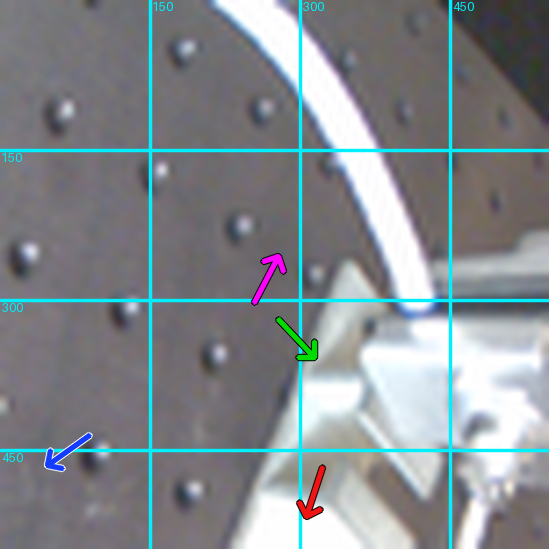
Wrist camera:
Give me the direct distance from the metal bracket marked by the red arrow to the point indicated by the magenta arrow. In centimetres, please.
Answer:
5.0 centimeters
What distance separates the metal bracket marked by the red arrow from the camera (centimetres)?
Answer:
17.0 centimeters
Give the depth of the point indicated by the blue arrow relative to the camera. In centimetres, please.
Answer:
14.9 centimeters
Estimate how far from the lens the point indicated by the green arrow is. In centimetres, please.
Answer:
19.5 centimeters
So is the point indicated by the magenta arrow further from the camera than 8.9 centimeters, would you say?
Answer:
yes
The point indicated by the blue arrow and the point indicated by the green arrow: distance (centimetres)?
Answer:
7.4 centimeters
